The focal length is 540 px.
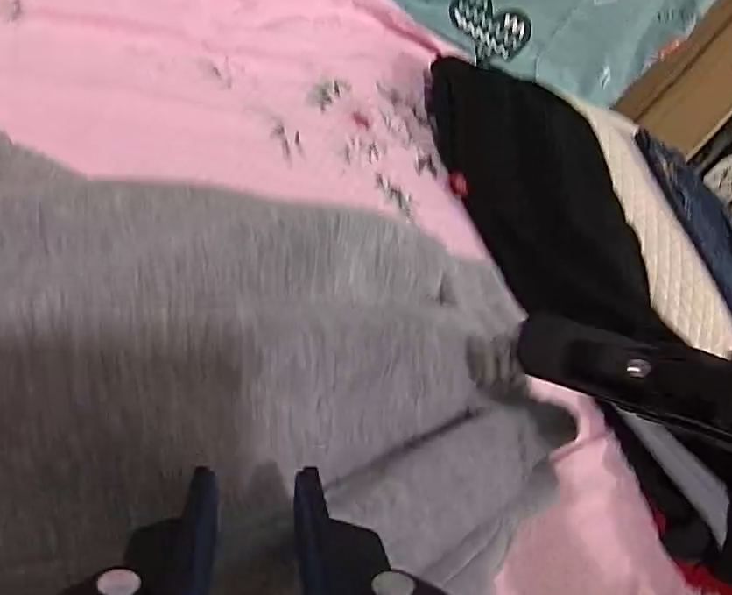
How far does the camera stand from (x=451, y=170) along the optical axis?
1.659 ft

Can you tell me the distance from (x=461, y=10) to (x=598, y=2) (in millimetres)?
262

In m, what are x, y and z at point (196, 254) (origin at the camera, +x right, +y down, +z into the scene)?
(-0.051, -0.013, 0.158)

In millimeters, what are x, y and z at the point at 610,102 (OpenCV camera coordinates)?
(468, -361, 889)

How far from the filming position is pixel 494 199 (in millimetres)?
483

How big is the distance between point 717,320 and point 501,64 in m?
0.469

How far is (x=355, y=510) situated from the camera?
132 mm

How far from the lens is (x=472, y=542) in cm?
15.3

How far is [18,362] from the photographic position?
0.118 m

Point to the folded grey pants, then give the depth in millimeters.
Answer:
[148,350], 134 millimeters

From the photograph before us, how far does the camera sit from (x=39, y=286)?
0.430ft

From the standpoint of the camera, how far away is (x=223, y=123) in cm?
34.7

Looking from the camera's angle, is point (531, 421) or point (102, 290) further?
point (531, 421)

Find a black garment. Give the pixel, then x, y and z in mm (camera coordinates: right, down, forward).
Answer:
[533, 193], at (159, -98, 485)

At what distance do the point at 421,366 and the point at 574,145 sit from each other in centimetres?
43.8

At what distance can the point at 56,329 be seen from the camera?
126 millimetres

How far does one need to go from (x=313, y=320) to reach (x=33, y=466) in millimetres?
88

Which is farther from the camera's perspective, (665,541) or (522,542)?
(665,541)

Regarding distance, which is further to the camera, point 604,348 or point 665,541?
point 665,541
